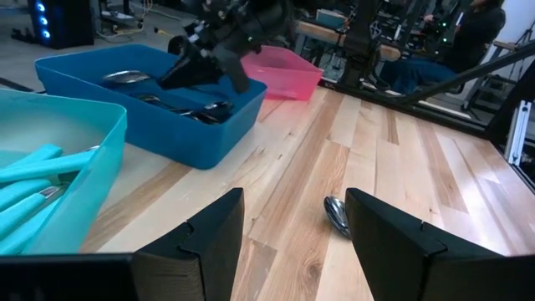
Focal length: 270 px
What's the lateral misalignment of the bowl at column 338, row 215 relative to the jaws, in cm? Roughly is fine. 6 centimeters to the right
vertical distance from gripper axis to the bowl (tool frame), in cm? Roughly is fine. 10 centimeters down
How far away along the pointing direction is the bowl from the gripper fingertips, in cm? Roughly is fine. 15 centimeters
